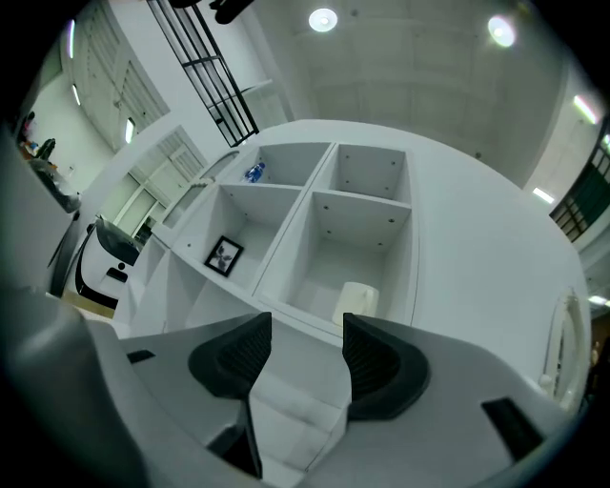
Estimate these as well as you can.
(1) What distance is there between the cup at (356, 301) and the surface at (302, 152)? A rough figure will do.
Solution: 648mm or so.
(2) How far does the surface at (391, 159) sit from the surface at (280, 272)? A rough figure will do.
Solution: Around 569mm, point to point.
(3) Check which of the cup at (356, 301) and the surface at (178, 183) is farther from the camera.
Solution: The surface at (178, 183) sits farther back.
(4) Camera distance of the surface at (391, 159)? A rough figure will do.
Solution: Its depth is about 467mm.
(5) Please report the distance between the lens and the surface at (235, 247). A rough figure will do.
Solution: Looks like 616mm.
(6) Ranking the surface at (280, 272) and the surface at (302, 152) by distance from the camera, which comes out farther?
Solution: My answer is the surface at (302, 152).
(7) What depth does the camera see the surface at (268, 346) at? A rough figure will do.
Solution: It's roughly 85mm from the lens.
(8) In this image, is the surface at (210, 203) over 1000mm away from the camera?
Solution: no
